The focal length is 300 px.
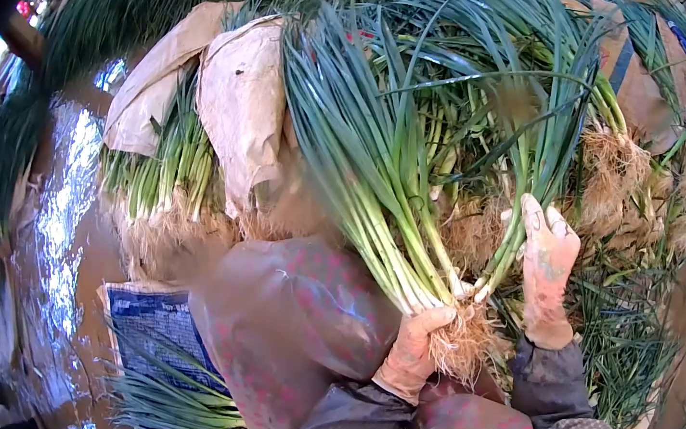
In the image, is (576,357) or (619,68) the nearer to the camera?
(576,357)

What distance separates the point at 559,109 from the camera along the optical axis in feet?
0.858

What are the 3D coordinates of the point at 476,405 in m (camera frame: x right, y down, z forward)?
(0.141, 0.211, 0.254)

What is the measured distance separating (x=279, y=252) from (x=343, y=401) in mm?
195

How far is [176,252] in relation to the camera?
651mm

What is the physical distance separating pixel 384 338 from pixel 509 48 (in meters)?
0.453

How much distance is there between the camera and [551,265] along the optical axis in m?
0.242

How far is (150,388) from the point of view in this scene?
27.50 inches

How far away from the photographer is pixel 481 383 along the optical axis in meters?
0.371

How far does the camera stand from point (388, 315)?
372 millimetres

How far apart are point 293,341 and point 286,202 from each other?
0.285 meters

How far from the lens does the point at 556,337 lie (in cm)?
23.9

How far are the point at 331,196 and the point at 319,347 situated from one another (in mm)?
213

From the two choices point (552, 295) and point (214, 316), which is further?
point (214, 316)

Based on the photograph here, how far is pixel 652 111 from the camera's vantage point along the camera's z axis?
1.130 feet

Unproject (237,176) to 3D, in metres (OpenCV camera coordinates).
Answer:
(-0.192, -0.071, 0.512)

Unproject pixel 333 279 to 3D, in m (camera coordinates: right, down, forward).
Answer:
(-0.013, 0.079, 0.358)

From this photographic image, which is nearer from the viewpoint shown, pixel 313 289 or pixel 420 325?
pixel 420 325

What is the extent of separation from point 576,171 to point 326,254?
45.2 cm

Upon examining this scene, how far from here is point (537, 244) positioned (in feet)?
0.836

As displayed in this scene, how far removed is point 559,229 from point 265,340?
0.346 m
